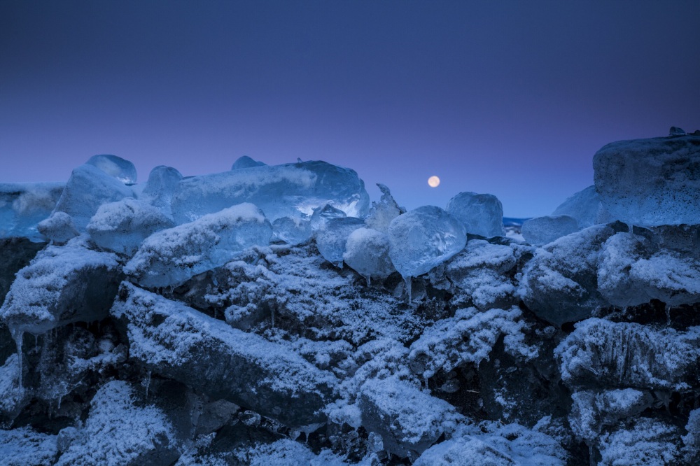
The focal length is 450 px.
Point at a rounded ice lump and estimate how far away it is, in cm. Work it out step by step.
Location: (198, 245)
Edges: (127, 273), (267, 219)
Span in pixels = √((267 − 127)² + (273 − 219)²) = 150 px
Actual span ≈ 48.9 cm
Depth = focal length × actual span ÷ span in pixels = 450 × 48.9 ÷ 150 = 146.7 cm
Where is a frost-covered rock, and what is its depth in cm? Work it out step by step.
Location: (220, 359)
Edges: (113, 307), (321, 406)
Span in pixels = √((321 − 113)² + (406 − 307)²) = 230 px
Actual span ≈ 66.8 cm
Depth = focal length × actual span ÷ span in pixels = 450 × 66.8 ÷ 230 = 130.7 cm
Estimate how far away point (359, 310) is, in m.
1.393
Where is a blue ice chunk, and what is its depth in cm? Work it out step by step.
Location: (273, 190)
Edges: (173, 196), (364, 186)
Span in pixels = √((364 − 173)² + (196 − 186)²) = 191 px
Actual span ≈ 77.1 cm
Depth = focal length × actual span ÷ span in pixels = 450 × 77.1 ÷ 191 = 181.6 cm
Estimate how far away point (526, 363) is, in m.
1.201
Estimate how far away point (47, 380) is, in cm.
138.0
